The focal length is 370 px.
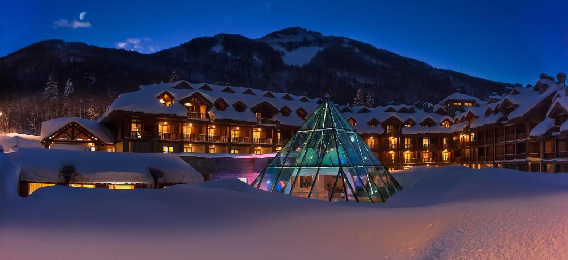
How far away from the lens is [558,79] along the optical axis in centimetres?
4053

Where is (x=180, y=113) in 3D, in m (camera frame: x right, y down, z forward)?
(-9.85, -1.61, 35.66)

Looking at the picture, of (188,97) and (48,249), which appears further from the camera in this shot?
(188,97)

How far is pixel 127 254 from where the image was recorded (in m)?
7.88

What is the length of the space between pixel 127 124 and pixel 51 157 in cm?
1172

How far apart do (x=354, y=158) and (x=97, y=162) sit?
16124 mm

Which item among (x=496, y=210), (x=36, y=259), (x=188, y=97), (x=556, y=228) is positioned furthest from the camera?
(x=188, y=97)

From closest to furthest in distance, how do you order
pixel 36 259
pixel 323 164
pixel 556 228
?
pixel 36 259 → pixel 556 228 → pixel 323 164

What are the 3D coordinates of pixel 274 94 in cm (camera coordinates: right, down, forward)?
(-124, -485, 5078)

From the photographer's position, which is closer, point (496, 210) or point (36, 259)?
point (36, 259)

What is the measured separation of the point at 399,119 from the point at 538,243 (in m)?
45.3

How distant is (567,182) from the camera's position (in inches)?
621

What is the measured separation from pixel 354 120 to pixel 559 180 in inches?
1490

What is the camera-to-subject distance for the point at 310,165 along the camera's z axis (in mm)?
20078

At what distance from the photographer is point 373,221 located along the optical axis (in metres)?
10.3

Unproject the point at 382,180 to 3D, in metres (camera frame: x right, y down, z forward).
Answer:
(5.27, 2.69, 20.05)

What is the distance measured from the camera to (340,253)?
881cm

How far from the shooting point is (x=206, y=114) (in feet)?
131

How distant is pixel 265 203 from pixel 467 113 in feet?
146

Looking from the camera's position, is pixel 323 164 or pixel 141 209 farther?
pixel 323 164

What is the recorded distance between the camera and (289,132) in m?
47.1

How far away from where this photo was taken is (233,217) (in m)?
10.4

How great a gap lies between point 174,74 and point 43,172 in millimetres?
59646
